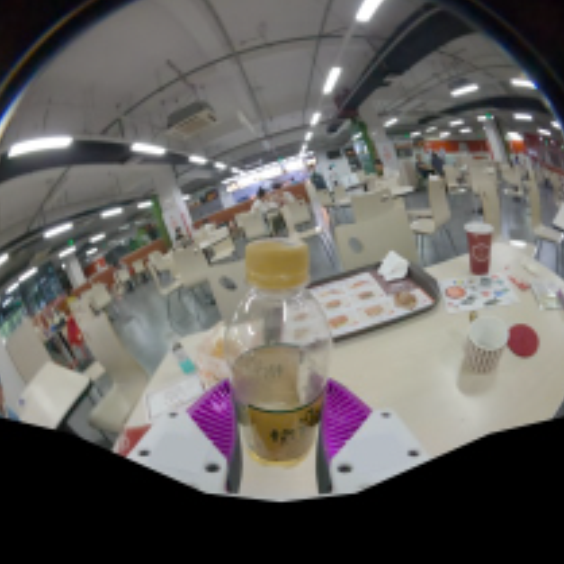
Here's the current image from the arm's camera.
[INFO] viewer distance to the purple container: No purple container in view.
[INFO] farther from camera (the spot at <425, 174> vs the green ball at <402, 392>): Green ball not found.
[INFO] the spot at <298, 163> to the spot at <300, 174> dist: 1.3 ft.
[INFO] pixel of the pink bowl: Not in this picture.
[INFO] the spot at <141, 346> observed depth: 9.1 ft.
